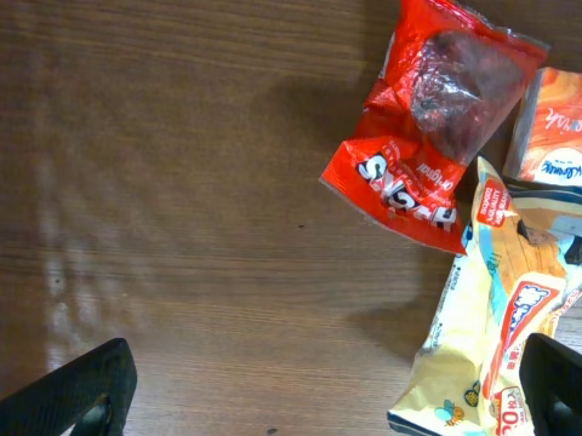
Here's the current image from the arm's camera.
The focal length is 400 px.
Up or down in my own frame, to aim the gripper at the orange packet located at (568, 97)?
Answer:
Up
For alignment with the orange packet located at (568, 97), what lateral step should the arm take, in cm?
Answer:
Right: 15.2 cm
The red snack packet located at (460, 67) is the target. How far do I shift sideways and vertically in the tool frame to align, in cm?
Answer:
Right: 7.9 cm, then up: 5.0 cm
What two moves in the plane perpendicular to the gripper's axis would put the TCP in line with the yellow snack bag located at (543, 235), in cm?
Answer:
Right: 13.1 cm, then down: 4.3 cm
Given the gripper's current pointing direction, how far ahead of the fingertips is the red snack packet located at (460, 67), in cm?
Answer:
Roughly 18.6 cm
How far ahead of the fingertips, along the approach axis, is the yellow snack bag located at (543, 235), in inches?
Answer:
Roughly 5.6 in
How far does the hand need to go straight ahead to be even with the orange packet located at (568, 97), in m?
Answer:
Roughly 0.189 m
